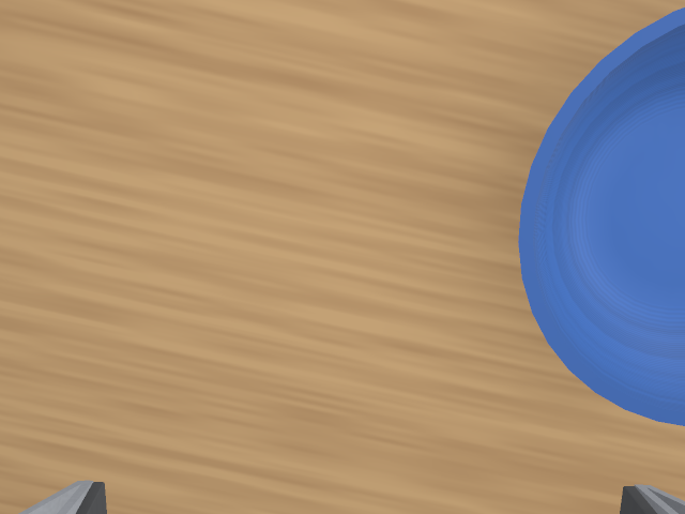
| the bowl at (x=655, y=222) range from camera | 6 inches |
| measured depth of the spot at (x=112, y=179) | 6 inches |
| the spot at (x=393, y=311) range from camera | 6 inches |
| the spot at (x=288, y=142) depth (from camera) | 6 inches |
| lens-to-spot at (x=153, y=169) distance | 6 inches |
